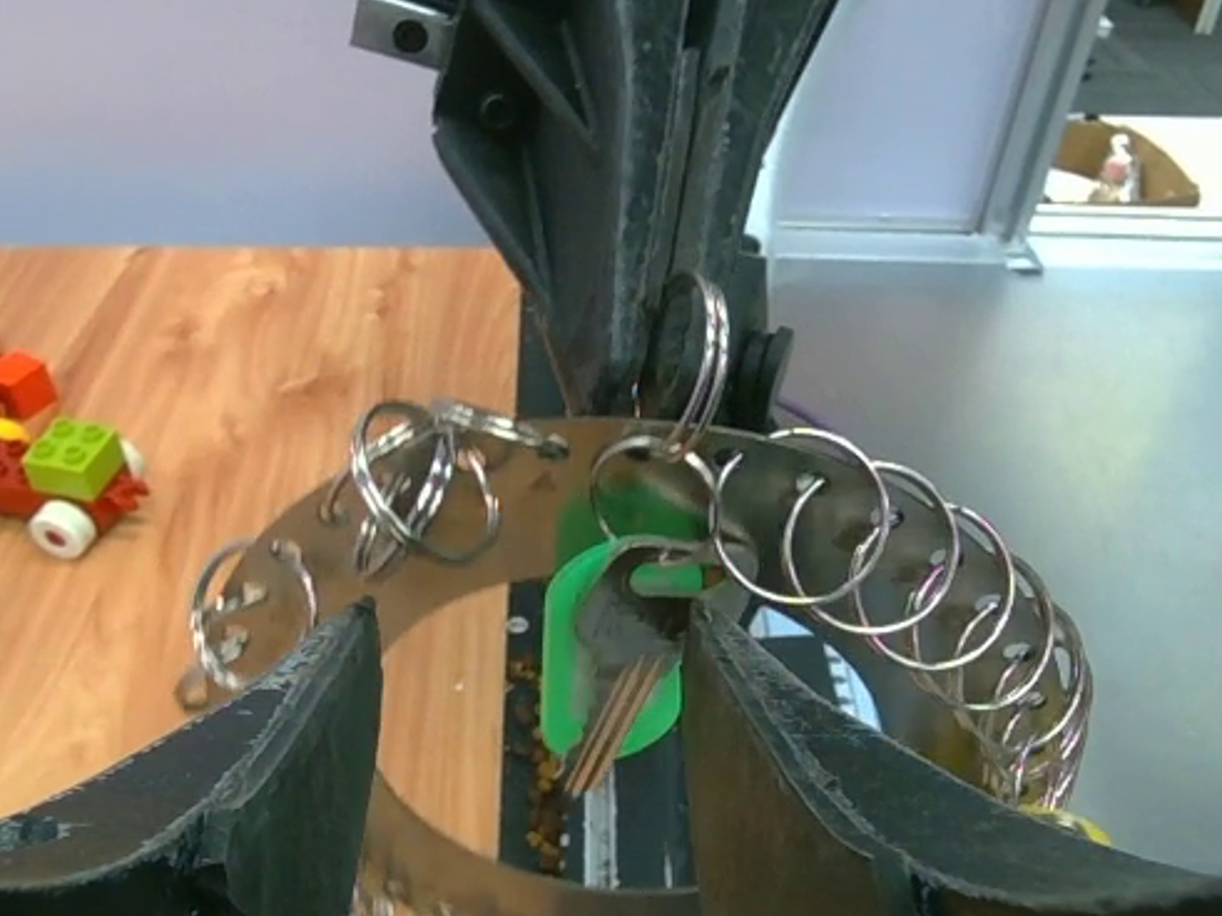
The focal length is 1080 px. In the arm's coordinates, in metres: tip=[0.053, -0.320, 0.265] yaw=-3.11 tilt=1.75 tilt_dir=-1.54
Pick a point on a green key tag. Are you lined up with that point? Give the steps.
Green key tag: at (680, 578)
Going straight down, the gripper lands at: (531, 628)
Gap right in the picture ≈ 0.020 m
Gap up in the picture ≈ -0.002 m
Picture right, in the arm's axes = (cos(yaw), sin(yaw)) = (cos(-3.11), sin(-3.11)) = (-1.000, -0.032)
Picture up, in the arm's axes = (-sin(yaw), cos(yaw)) = (0.032, -1.000)
Move = gap right * picture right + gap up * picture up = 0.020 * (-1.000, -0.032) + (-0.002) * (0.032, -1.000) = (-0.020, 0.001) m
Target = tip + move = (0.053, -0.320) + (-0.020, 0.001) = (0.033, -0.319) m
Length of the move = sqrt((-0.020)^2 + 0.001^2) = 0.02002 m
Lined up (within 0.02 m)? 0.02002 >= 0.02, so no
